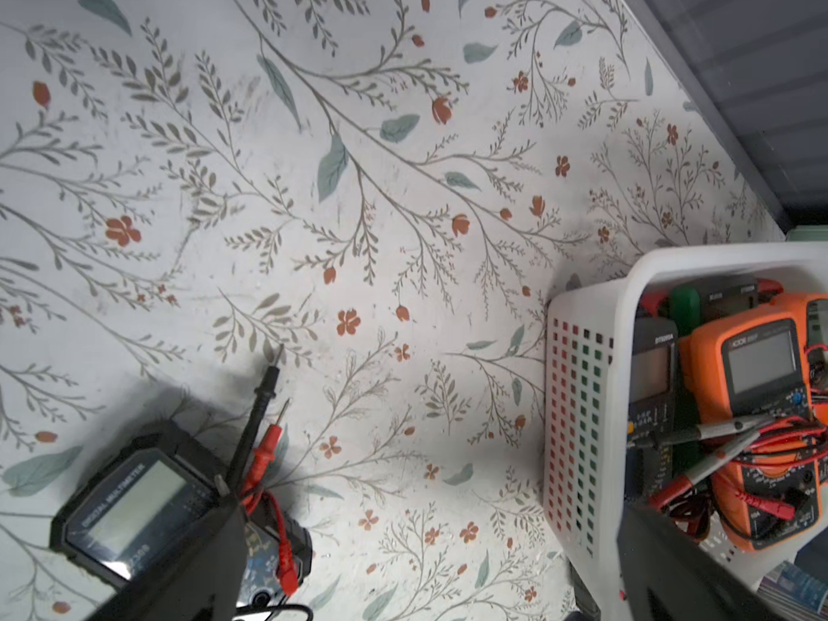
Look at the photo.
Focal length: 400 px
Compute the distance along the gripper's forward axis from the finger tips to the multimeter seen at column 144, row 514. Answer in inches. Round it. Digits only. 3
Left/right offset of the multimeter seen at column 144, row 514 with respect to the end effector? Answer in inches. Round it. left 6
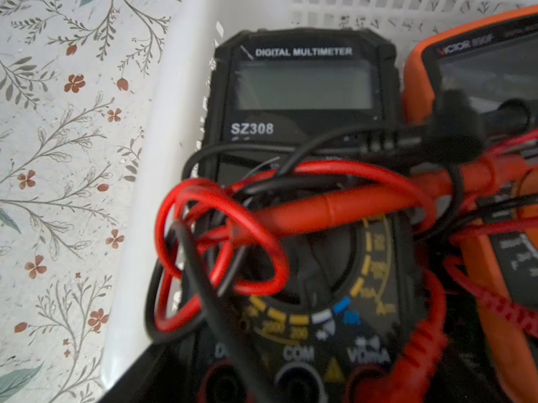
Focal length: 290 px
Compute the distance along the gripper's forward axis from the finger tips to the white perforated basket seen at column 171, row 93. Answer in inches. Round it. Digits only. 3
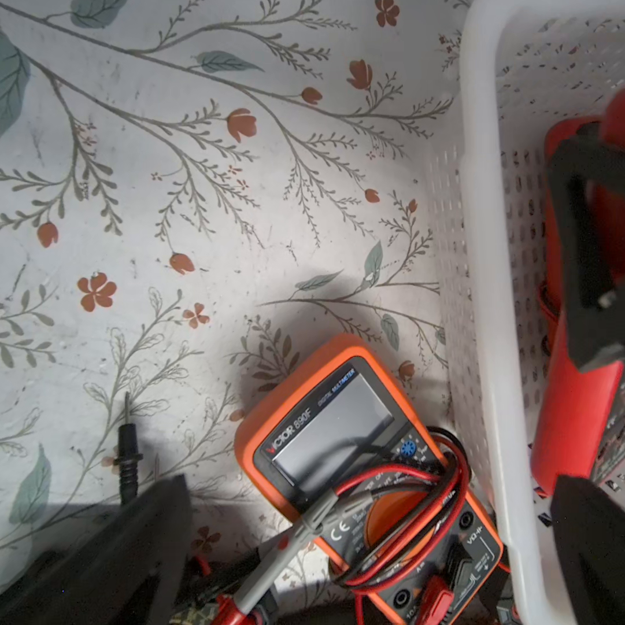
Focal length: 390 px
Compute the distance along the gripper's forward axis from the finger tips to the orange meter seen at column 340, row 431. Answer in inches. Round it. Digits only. 3
